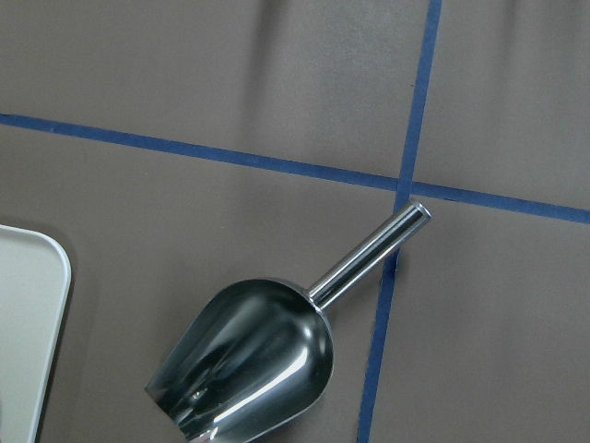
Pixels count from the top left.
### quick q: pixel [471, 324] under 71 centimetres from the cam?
Yep

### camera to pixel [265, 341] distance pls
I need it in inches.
About 11.9 inches

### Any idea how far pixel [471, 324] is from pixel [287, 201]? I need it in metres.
About 0.165 metres

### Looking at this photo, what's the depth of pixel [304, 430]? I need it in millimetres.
About 316 millimetres

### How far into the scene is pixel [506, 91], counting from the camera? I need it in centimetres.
About 32.8 centimetres

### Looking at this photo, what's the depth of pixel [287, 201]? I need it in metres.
About 0.331 metres

